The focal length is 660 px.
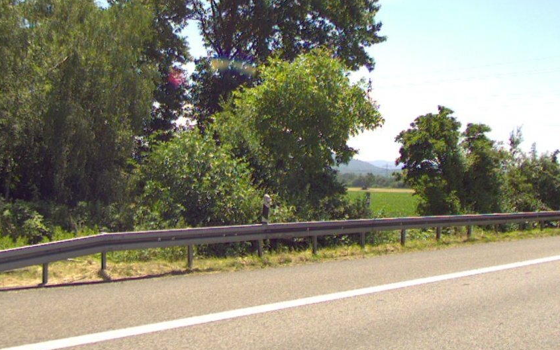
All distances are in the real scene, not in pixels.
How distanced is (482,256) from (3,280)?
34.1ft

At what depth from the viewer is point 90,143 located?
88.3ft

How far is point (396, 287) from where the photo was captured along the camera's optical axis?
10.4 m

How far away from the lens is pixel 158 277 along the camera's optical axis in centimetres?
1075

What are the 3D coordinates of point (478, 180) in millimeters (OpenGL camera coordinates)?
(7912, -257, -28850)

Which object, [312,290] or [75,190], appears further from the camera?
[75,190]

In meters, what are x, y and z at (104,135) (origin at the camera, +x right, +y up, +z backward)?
(-7.94, 1.72, -28.86)

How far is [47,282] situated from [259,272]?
12.3ft

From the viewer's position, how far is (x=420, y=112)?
2811 cm

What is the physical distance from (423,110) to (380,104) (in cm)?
586

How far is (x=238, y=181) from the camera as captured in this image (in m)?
16.9

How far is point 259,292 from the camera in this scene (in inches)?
375

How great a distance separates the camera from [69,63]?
27980mm

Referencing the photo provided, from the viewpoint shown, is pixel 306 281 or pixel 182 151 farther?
pixel 182 151

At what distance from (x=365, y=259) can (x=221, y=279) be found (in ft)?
14.9

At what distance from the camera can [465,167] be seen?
27678 mm

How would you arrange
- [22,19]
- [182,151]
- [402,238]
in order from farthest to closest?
1. [402,238]
2. [182,151]
3. [22,19]

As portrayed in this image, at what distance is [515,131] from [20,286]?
28497 millimetres

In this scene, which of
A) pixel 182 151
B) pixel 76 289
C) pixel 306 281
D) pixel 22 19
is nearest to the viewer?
pixel 22 19

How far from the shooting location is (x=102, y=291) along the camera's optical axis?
9144 mm

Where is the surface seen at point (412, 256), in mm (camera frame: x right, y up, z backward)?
(2831, -1723, -15218)

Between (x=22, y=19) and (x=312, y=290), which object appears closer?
(x=22, y=19)

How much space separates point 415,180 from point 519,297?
18.2 metres
